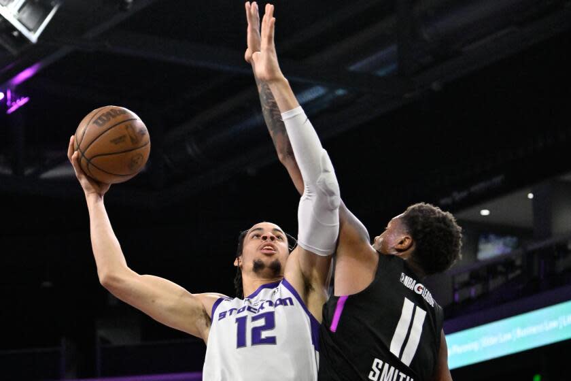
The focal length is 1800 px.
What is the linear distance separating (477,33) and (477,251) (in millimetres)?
15696

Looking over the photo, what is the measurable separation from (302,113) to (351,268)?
1.72 feet

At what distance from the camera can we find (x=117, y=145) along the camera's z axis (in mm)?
7364

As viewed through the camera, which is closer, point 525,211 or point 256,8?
point 256,8

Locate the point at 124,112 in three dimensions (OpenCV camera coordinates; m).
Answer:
(-0.69, -0.33, 7.69)

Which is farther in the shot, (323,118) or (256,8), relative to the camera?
(323,118)

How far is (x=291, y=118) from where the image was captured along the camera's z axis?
573cm

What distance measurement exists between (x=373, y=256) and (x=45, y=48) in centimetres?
963

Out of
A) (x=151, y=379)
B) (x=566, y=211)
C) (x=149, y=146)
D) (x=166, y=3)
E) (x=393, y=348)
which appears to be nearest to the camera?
(x=393, y=348)

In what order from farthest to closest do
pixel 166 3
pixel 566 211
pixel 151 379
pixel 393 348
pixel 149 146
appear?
pixel 566 211, pixel 151 379, pixel 166 3, pixel 149 146, pixel 393 348

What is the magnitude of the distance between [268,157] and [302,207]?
14.8 m

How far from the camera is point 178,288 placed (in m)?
7.50

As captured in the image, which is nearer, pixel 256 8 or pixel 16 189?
pixel 256 8

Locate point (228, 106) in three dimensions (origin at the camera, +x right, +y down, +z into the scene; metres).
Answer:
(-0.60, -0.89, 19.18)

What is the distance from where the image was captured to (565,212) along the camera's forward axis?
2795 cm

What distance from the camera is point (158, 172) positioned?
2100 centimetres

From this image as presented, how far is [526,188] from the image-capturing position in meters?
23.9

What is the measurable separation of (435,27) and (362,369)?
422 inches

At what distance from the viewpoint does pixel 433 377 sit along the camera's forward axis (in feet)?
20.6

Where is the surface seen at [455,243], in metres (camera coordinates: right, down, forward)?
(0.58, 0.18, 6.16)

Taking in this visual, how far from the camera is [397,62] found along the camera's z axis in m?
17.0

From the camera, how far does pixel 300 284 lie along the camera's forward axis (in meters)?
6.76

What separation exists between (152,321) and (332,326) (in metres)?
20.8
